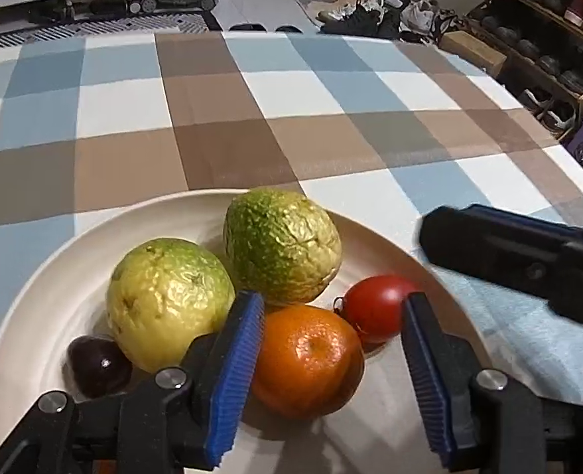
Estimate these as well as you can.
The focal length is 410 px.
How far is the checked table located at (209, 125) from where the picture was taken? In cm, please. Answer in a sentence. The estimated depth of the checked table located at (209, 125) from the camera is 29.1 cm.
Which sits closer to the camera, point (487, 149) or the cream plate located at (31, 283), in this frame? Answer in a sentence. In the comparison between point (487, 149) and the cream plate located at (31, 283), the closer to the camera is the cream plate located at (31, 283).
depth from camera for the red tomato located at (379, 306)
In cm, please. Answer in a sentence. The camera is separated from the red tomato located at (379, 306) by 17.8 cm.
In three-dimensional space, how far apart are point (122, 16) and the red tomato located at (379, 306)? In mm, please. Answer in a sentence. The vector from point (122, 16) to the red tomato located at (379, 306) has a length of 1691 mm.
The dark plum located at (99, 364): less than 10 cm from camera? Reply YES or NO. NO
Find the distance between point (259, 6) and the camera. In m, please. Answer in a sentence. The distance between the lens and point (259, 6) is 1.789 m.
